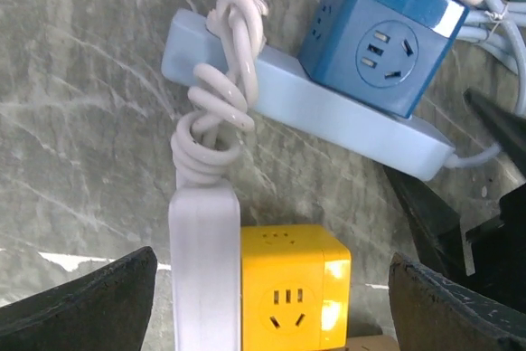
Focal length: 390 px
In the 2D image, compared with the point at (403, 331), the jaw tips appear higher.
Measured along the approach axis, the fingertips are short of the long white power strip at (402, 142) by 9 cm.
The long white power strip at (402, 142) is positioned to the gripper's right.
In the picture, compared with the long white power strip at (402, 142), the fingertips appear lower.
